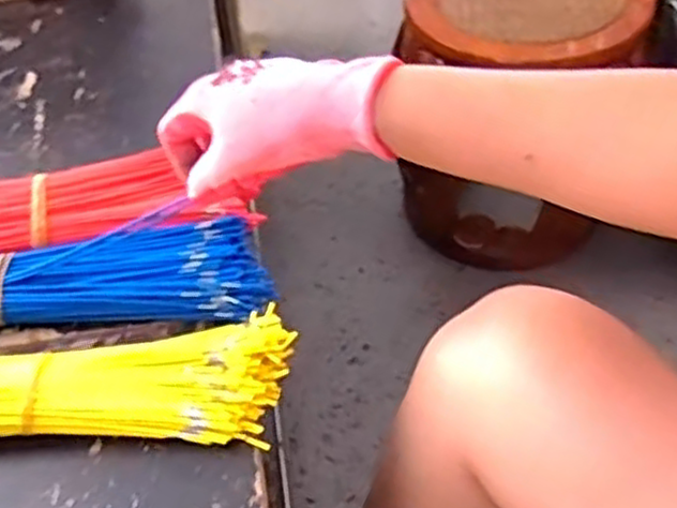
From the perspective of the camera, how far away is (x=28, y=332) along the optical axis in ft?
1.639

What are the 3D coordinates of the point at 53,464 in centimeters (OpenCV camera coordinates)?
(-16.0, 11.8, 43.9)

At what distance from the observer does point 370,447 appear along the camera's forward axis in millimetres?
1054

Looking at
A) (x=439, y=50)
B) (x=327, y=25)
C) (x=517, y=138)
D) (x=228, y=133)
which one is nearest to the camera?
(x=517, y=138)

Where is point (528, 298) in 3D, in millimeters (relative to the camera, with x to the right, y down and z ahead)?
(108, 25, 456)

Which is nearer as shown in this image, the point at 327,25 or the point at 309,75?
the point at 309,75

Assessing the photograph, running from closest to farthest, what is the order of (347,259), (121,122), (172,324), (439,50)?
1. (172,324)
2. (121,122)
3. (439,50)
4. (347,259)

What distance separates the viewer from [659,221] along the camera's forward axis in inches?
14.51

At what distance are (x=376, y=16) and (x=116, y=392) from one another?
1.382 meters

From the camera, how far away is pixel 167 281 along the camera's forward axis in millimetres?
497

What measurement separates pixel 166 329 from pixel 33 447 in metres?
0.103

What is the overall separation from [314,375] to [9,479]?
0.711m

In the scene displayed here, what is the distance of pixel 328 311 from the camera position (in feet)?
3.958

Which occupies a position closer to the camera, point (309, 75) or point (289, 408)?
point (309, 75)

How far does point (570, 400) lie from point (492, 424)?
0.046 meters

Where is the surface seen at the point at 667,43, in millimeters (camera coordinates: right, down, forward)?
(427, -273, 1059)

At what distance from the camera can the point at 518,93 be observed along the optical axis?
377 mm

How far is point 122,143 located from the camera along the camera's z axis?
2.027 feet

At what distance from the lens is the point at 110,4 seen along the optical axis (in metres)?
0.763

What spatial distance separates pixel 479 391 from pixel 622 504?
0.092m

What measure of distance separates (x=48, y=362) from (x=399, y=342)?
75.5cm

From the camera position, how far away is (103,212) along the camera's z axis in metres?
0.535
